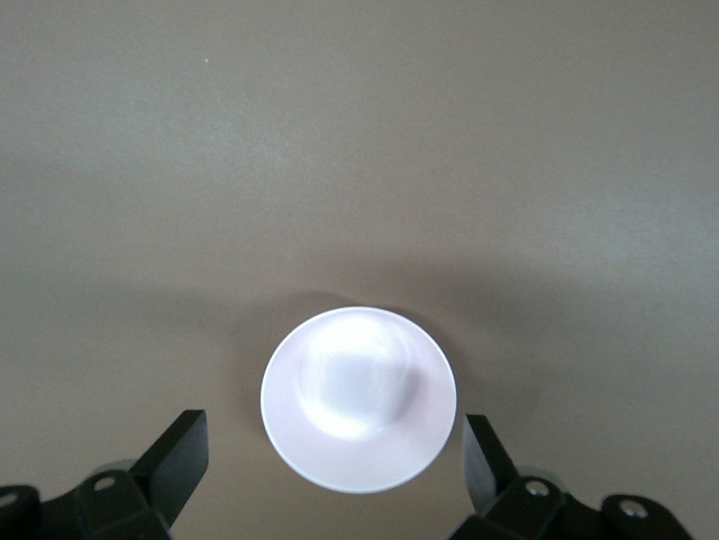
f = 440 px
So how far away from us is the point at x=249, y=195 in this picture?
[A] 28.7 centimeters [B] 57.3 centimeters
Answer: [A] 28.7 centimeters
What's the camera depth reading for the point at x=298, y=494?
[A] 68.3 centimeters [B] 31.3 centimeters [C] 46.2 centimeters
Answer: [B] 31.3 centimeters
Tell me the distance between the camera and the point at x=52, y=406.
[A] 44.3 centimeters [B] 13.9 centimeters [C] 30.1 centimeters [D] 20.4 centimeters
Answer: [C] 30.1 centimeters
